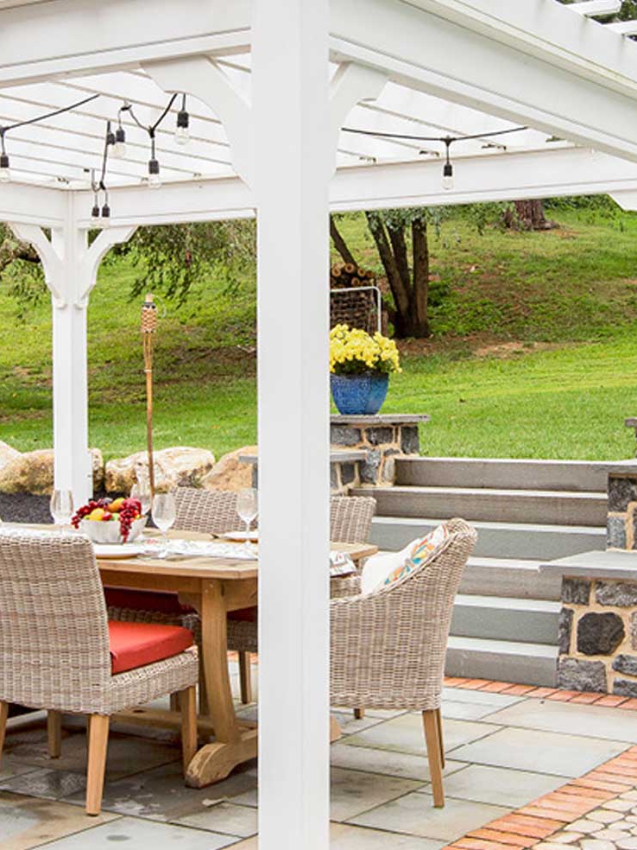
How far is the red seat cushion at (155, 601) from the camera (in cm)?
596.5
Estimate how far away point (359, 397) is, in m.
9.14
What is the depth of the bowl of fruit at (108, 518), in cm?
563.7
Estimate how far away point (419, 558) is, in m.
4.82
